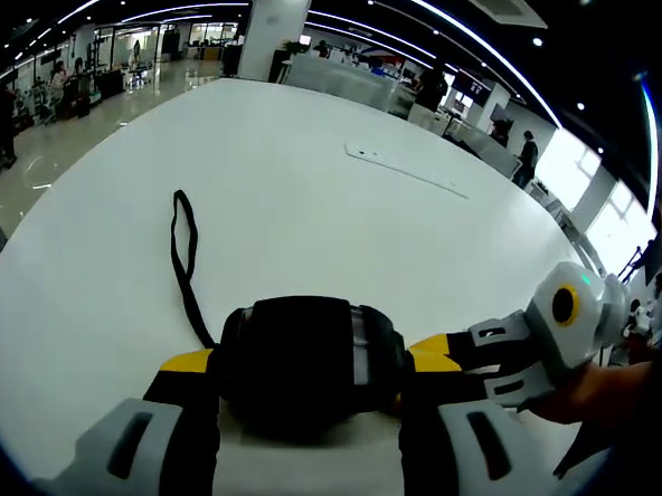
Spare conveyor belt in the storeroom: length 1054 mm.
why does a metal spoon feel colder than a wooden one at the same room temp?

Metal conducts heat away from your hand faster than wood does, so it feels colder.

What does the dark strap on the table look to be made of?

woven fabric or cord

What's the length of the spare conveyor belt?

The spare conveyor belt is 1054 mm long.

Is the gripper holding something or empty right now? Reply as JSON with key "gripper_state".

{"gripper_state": "holding something"}

I'd like to know which is nearer the camera: the spot at (x=489, y=325) or the spot near (x=303, y=337).

the spot near (x=303, y=337)

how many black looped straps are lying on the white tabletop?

just one

